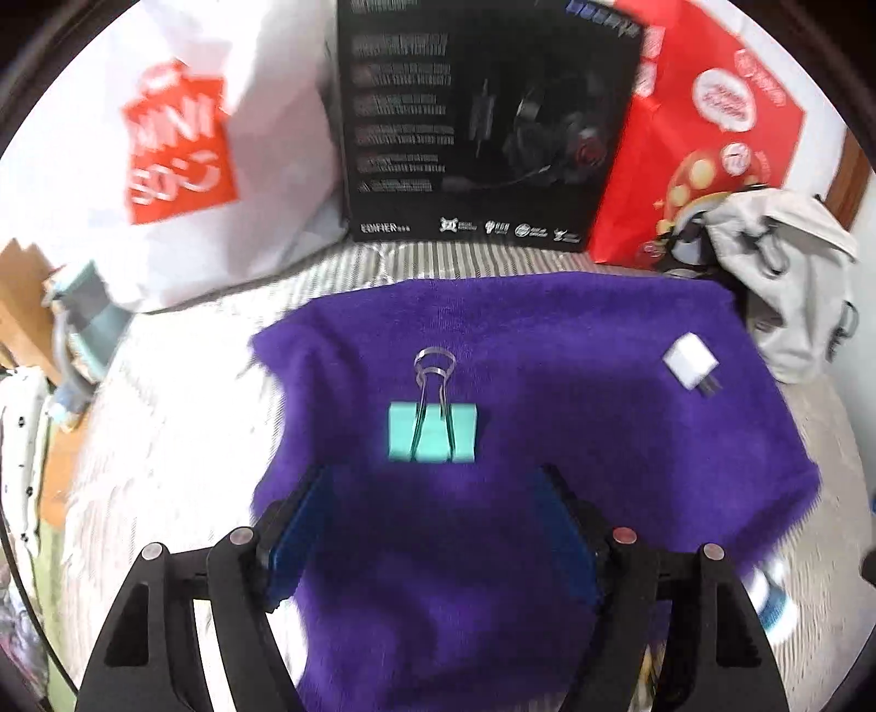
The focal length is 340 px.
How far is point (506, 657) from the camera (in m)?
0.11
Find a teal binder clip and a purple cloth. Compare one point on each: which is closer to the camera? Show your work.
Teal binder clip: at (424, 431), depth ≈ 15.6 cm
Purple cloth: at (433, 599), depth ≈ 12.5 cm
Depths: 12.5 < 15.6
Closer: purple cloth
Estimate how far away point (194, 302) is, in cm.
23.0
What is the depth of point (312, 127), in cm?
16.5
